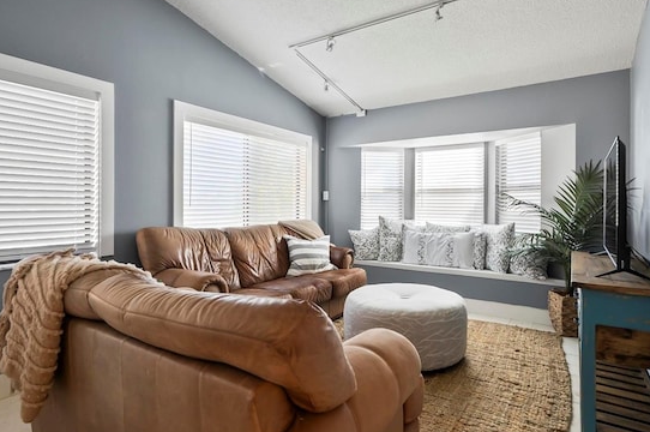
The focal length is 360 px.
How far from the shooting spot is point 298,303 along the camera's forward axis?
2.82 ft

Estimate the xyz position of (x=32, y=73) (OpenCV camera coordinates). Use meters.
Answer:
(-1.96, -0.95, 2.48)

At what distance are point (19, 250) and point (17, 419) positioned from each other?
105 cm

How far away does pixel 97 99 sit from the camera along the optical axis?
2.83 meters

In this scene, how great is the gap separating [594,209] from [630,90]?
1.18 meters

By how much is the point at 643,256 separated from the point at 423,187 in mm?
2667

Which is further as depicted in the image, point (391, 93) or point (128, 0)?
point (391, 93)

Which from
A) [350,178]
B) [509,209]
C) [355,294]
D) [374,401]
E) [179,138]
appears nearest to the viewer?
[374,401]

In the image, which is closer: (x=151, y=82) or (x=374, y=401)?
(x=374, y=401)

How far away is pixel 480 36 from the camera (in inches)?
124

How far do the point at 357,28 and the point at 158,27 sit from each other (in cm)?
176

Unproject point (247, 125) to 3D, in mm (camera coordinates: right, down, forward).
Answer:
(-868, -1020, 4089)

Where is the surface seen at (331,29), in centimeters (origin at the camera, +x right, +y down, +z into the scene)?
(6, -173, 335)

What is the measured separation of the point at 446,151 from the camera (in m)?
4.81

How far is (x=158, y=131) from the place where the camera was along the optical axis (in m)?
3.27

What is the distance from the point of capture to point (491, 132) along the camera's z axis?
404 cm

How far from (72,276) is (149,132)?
88.1 inches

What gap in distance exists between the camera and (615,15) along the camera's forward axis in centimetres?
271

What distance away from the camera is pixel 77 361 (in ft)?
4.06

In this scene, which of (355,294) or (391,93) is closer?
(355,294)

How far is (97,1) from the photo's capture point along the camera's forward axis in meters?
2.81

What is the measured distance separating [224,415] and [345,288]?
2.88m

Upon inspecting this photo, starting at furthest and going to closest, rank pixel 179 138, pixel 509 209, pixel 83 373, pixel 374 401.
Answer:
pixel 509 209 > pixel 179 138 > pixel 83 373 > pixel 374 401
